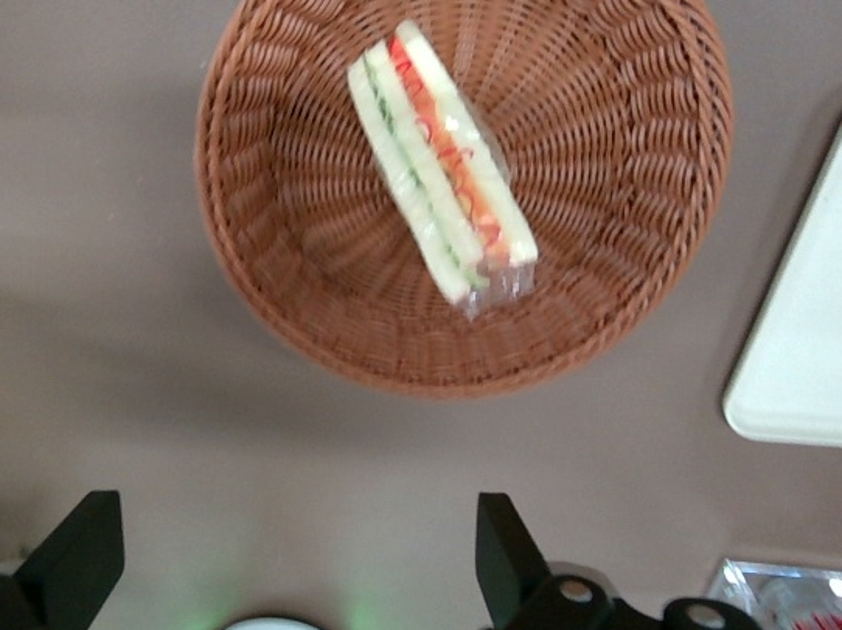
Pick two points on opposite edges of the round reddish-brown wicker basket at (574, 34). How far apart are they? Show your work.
True size ≈ 28.9 cm
Edge pixels: (196, 162), (727, 162)
Apparent size = 727 − 196 = 531 px
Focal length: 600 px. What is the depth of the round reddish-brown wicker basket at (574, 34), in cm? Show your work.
Depth = focal length × true size ÷ apparent size = 600 × 28.9 ÷ 531 = 32.7 cm
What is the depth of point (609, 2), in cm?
31.0
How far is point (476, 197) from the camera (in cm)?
28.4
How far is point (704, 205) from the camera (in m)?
0.332
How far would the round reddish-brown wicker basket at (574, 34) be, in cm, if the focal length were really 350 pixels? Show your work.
Depth = focal length × true size ÷ apparent size = 350 × 28.9 ÷ 531 = 19.0 cm
